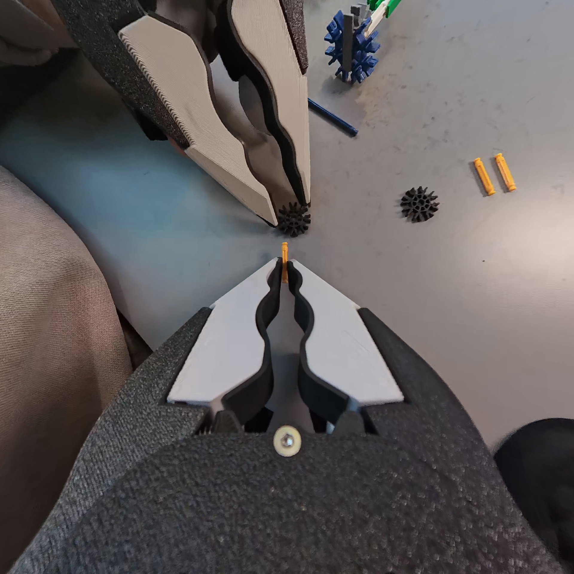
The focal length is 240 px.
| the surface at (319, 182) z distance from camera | 0.17m |
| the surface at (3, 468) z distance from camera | 0.09m |
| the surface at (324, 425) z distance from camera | 0.15m |
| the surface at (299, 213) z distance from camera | 0.16m |
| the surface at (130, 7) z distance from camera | 0.09m |
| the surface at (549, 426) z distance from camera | 0.13m |
